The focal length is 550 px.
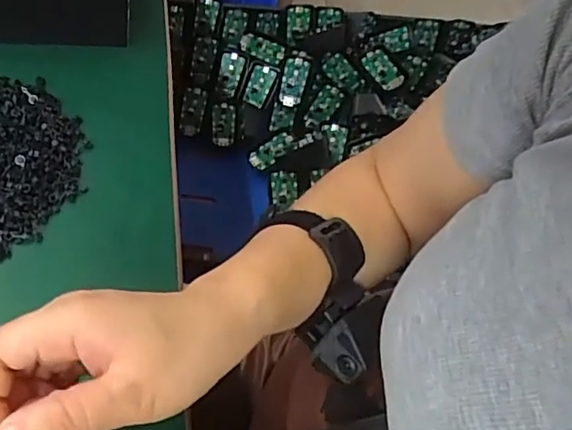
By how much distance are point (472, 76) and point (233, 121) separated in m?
0.47

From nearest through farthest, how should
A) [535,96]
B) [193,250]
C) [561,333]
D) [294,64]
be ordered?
[561,333]
[535,96]
[193,250]
[294,64]

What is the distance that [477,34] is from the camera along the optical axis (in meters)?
0.77

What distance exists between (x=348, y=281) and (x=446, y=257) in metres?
0.07

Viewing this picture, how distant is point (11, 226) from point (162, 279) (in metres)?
0.11

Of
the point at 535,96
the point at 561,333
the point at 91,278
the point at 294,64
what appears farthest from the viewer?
the point at 294,64

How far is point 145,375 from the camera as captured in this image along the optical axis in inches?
8.98

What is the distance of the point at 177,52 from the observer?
0.69 meters

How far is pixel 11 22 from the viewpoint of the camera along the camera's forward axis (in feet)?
1.36

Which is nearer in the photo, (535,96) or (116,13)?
(535,96)

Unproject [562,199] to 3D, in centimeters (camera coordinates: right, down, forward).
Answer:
(10.1, -0.8, 23.2)

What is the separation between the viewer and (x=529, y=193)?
246 millimetres

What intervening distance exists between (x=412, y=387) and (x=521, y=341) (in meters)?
0.05

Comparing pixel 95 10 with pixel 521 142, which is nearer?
pixel 521 142

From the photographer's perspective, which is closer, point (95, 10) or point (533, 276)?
point (533, 276)

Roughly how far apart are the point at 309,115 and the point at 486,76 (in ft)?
1.54

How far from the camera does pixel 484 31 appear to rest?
77.4 centimetres

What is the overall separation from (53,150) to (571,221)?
318 mm

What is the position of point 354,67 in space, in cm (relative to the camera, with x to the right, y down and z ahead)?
(8.5, -19.7, 73.6)

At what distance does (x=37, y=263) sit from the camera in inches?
13.58

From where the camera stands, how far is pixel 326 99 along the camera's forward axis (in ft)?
2.40

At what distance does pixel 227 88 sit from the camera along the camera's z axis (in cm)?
75.9

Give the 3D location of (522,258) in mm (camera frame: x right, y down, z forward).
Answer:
(89, 15, 239)
